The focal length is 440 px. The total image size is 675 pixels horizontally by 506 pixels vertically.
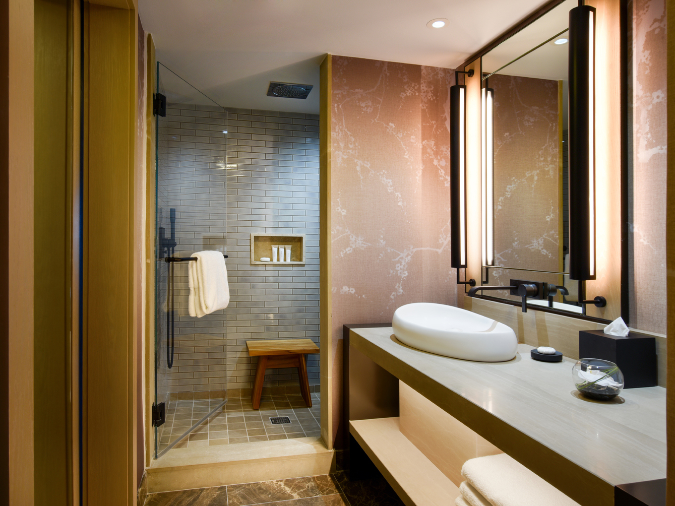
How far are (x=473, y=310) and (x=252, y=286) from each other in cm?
186

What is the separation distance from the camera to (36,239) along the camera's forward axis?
124 cm

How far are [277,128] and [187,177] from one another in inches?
50.0

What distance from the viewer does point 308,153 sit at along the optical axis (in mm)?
3729

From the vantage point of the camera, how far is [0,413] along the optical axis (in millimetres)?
552

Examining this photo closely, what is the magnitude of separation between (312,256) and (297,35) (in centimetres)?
190

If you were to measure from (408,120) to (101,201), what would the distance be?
1.71 meters

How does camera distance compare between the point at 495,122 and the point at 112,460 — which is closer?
the point at 112,460

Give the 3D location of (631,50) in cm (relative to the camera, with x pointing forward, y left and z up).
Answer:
(154, -103, 71)

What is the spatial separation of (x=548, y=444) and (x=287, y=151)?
3152 millimetres

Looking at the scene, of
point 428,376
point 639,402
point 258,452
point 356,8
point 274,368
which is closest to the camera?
point 639,402

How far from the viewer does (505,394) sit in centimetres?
126

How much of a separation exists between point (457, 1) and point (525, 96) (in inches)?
20.3

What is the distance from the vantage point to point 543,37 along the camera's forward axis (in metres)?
1.94

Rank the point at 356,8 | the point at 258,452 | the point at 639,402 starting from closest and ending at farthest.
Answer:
the point at 639,402 < the point at 356,8 < the point at 258,452

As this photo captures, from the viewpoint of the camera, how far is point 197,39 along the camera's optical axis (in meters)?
2.29

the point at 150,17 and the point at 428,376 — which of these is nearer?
the point at 428,376

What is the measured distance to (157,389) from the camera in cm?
234

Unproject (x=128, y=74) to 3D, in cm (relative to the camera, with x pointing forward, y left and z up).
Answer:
(161, 77, 66)

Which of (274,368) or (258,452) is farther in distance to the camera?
(274,368)

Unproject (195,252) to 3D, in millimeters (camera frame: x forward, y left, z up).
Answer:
(2672, 869, 5)

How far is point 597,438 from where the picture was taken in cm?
96

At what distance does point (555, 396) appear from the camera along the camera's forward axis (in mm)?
1244
